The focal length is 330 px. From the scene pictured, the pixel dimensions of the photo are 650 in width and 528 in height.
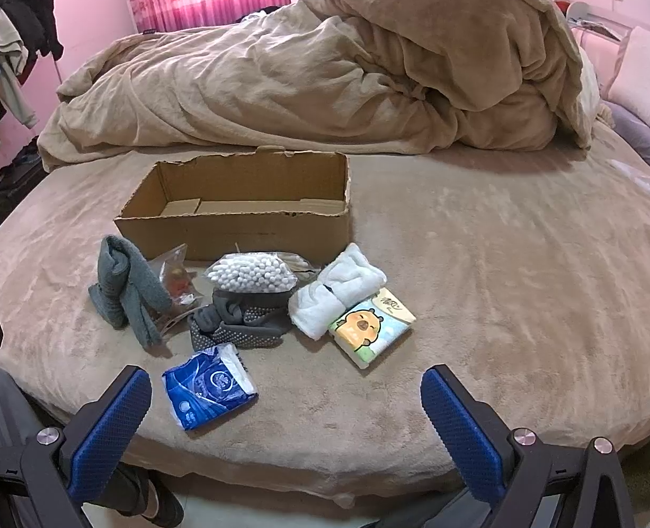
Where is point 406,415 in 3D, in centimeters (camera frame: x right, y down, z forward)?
(7.1, 12.4, 24.5)

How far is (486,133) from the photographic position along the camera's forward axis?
1.734 ft

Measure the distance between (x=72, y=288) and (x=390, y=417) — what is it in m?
0.398

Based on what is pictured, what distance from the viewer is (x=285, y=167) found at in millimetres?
386

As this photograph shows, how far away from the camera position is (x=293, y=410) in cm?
25.1

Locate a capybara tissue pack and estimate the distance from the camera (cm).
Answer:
(371, 328), 27.0 cm

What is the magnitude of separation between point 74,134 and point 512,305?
914 millimetres

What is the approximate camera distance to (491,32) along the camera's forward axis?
1.062 ft

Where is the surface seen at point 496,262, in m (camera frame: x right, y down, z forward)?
(0.200, -0.003, 0.343)

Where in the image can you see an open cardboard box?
(237,212)

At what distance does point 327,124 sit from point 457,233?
0.894ft

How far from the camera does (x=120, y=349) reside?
27.7 centimetres

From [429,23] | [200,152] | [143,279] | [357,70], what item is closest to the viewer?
[143,279]

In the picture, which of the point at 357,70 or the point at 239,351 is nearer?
the point at 239,351

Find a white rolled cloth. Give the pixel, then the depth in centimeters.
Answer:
(336, 293), 28.2 centimeters

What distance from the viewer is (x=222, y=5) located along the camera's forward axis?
198.0cm

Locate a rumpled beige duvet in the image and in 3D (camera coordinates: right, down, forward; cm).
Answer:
(318, 72), at (-0.2, -29.6, 44.5)

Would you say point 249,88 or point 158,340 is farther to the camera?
point 249,88

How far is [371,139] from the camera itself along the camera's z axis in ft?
1.704

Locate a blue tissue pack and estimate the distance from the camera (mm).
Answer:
(210,386), 244 mm

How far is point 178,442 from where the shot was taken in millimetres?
242

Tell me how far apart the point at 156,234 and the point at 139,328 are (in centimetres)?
10.6
